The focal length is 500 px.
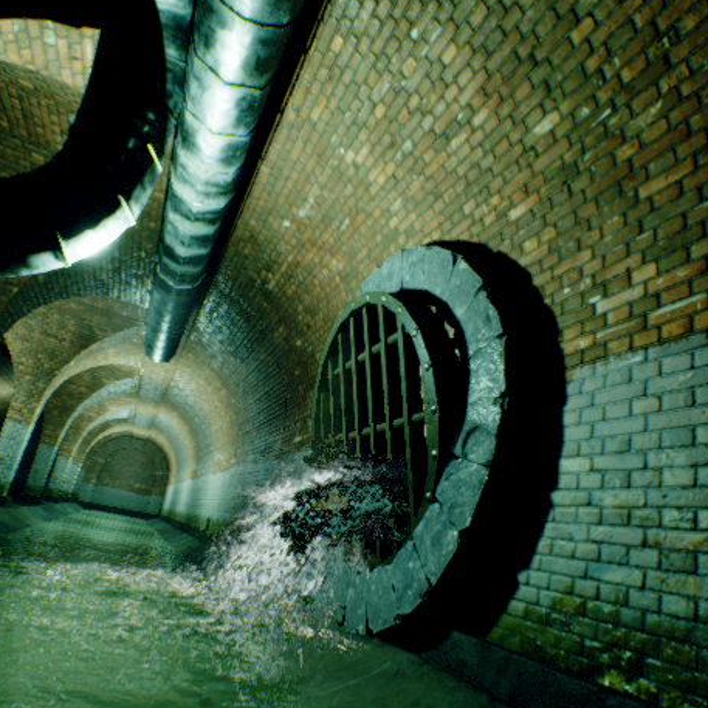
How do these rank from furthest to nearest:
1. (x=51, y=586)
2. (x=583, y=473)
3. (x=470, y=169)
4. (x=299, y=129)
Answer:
1. (x=51, y=586)
2. (x=299, y=129)
3. (x=470, y=169)
4. (x=583, y=473)

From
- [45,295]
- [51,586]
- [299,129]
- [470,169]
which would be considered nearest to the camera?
[470,169]

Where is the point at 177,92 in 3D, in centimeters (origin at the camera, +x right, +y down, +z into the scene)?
(-132, -192, 388)

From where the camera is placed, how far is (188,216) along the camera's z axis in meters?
5.02

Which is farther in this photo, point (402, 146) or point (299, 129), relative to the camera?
point (299, 129)

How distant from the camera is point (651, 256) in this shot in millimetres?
2747

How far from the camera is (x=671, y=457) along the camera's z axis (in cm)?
230

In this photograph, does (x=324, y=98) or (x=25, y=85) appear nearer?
(x=324, y=98)

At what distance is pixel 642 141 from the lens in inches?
114

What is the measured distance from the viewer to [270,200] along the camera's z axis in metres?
6.08

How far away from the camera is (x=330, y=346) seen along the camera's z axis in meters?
5.33

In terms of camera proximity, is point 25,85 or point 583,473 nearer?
point 583,473

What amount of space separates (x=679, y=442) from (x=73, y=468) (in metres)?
26.9

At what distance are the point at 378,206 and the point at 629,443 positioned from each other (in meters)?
3.35

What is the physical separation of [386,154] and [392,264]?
3.11ft

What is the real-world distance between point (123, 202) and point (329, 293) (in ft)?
10.6

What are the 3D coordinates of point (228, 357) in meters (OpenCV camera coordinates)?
(-2.75, 0.11, 10.80)

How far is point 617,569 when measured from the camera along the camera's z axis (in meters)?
2.34

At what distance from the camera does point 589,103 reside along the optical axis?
314cm

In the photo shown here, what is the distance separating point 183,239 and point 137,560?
7.29 m

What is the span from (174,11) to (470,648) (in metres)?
4.52

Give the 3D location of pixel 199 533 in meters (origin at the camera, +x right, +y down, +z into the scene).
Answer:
(-4.25, 4.94, 13.02)

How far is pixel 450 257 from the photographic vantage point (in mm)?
4018
